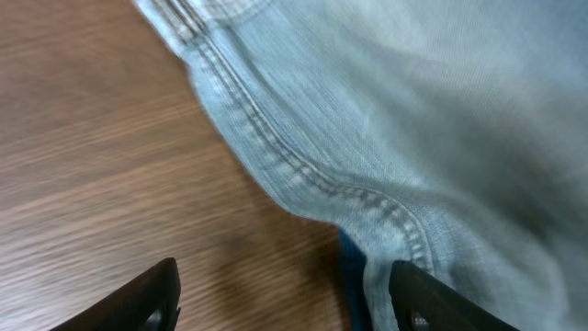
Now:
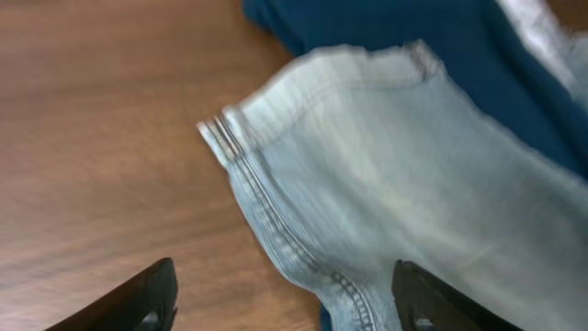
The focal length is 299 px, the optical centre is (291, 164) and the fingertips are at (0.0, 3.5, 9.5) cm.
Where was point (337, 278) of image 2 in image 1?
[372, 200]
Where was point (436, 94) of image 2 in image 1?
out of view
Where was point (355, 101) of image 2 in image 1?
out of view
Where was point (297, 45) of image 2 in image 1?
out of view
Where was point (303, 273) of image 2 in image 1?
[314, 199]
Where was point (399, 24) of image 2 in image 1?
out of view
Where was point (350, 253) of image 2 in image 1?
[377, 169]
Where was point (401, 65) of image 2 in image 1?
out of view
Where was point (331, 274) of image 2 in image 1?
[359, 194]
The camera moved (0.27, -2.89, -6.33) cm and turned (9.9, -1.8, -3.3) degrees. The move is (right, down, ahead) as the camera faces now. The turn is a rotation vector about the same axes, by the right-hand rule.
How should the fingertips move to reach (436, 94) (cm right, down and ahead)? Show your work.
In image 1: out of view, so can't triangulate
Depth ≈ 22.1 cm
Right of the camera ≈ 10.9 cm
Down from the camera ≈ -5.2 cm
Offset = (right, down, depth) - fingertips = (10.9, -5.2, 22.1) - (0.0, 3.5, 9.5) = (10.9, -8.7, 12.6) cm
Between the fingers? no
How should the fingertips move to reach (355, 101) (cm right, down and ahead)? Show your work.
In image 1: out of view, so can't triangulate
Depth ≈ 20.8 cm
Right of the camera = (x - centre x) × depth / focal length = (355 - 291) × 20.8 / 299 = 4.5 cm
Down from the camera = (y - centre y) × depth / focal length = (101 - 164) × 20.8 / 299 = -4.4 cm
Offset = (right, down, depth) - fingertips = (4.5, -4.4, 20.8) - (0.0, 3.5, 9.5) = (4.5, -7.9, 11.3) cm
Between the fingers? no
